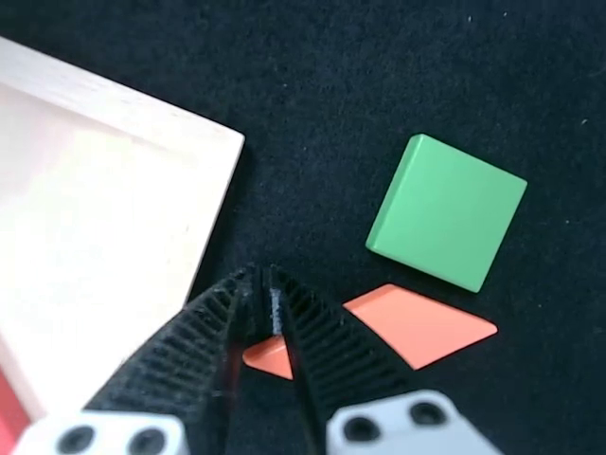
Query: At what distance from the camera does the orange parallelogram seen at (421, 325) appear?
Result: 12.6 centimeters
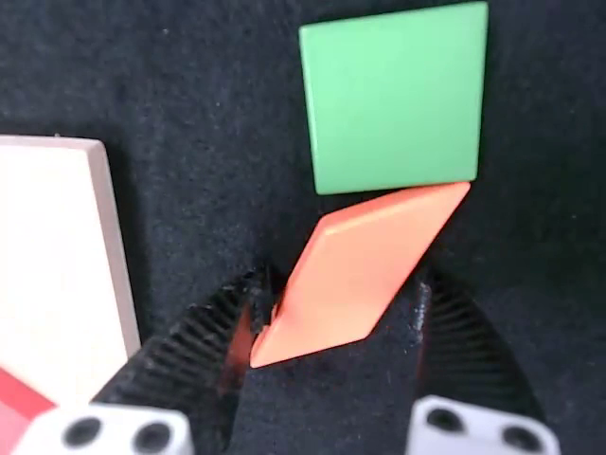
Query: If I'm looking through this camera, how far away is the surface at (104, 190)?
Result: 10.5 centimeters
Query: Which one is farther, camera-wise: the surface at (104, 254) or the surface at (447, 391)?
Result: the surface at (104, 254)
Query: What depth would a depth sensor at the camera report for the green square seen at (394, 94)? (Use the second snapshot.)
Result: 8.8 centimeters
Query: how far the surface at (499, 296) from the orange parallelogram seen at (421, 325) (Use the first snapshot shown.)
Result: 3.1 centimeters
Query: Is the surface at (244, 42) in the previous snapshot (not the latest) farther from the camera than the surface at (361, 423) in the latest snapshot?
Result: no
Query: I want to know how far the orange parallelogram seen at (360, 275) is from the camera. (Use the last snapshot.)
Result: 10.6 centimeters
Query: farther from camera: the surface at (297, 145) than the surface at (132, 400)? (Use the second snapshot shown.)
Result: yes
